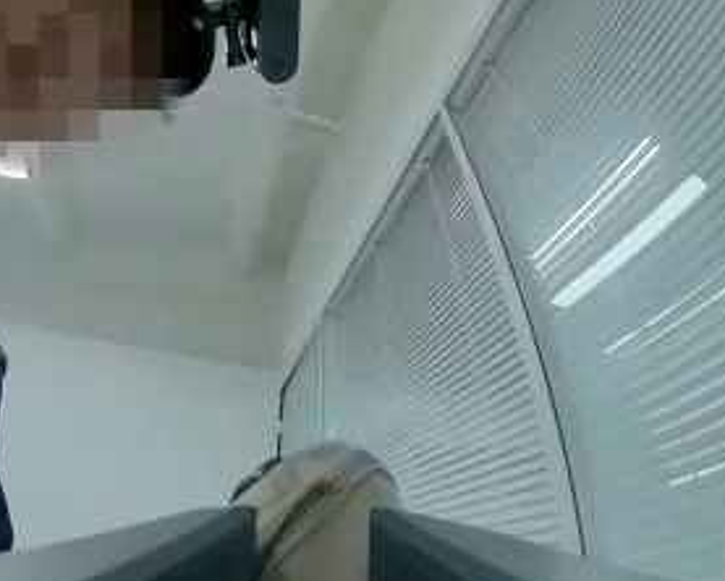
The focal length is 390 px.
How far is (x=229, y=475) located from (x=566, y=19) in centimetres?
251.2

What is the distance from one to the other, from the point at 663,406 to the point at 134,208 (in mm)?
3022

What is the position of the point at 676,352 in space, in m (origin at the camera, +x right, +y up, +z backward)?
(0.370, -0.066, -0.405)

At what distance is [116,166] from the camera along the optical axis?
2.276 meters

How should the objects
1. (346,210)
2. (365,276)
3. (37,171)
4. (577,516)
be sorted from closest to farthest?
(577,516)
(365,276)
(346,210)
(37,171)

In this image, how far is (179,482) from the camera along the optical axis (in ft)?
6.631

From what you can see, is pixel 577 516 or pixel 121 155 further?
pixel 121 155

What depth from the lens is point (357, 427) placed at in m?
1.236

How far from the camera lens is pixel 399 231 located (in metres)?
1.278

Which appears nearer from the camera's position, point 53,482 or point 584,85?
point 584,85

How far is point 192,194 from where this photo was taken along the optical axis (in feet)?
8.249

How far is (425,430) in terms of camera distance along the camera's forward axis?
867 mm

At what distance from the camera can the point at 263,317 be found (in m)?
2.839

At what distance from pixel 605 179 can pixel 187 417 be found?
245.5 centimetres

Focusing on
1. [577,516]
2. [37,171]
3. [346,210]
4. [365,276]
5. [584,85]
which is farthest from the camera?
[37,171]

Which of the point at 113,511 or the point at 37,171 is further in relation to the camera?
the point at 37,171

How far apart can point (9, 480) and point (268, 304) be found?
2.146 meters

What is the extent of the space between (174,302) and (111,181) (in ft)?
3.210

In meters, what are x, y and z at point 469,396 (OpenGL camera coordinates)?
(0.212, -0.204, -0.751)

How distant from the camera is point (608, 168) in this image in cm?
55.6

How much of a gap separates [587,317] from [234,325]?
2532 mm

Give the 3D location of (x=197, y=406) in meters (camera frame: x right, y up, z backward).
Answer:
(-1.050, -0.749, -2.323)

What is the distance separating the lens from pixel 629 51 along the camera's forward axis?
0.533m
